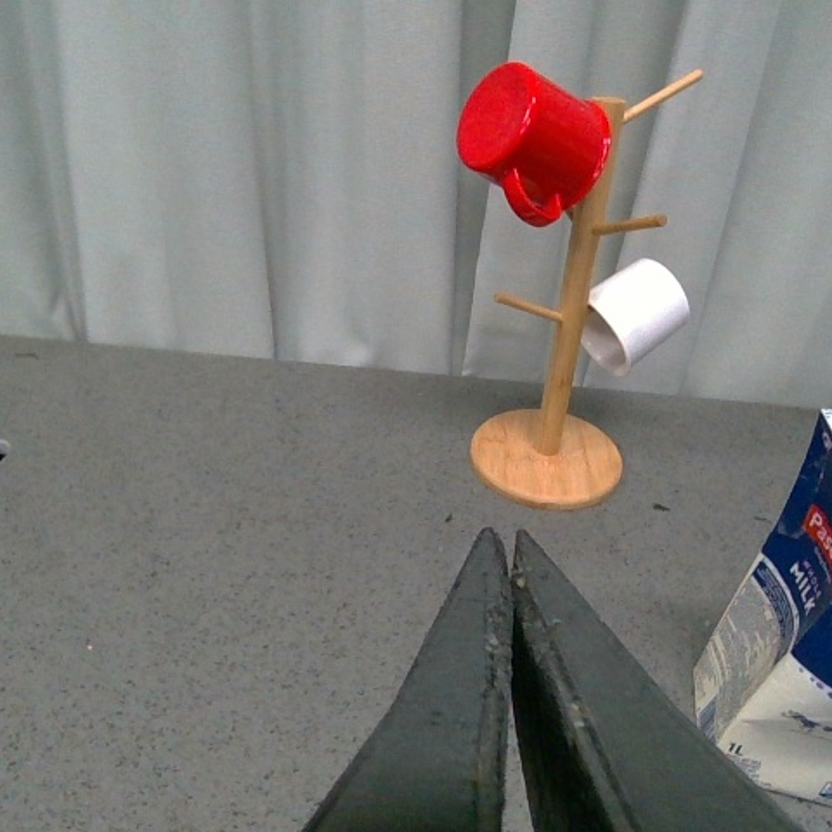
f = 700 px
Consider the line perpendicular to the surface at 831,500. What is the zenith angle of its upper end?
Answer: 70°
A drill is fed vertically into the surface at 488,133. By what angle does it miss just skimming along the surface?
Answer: 26°
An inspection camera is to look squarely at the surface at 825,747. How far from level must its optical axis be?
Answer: 12°
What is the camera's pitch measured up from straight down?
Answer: 57°
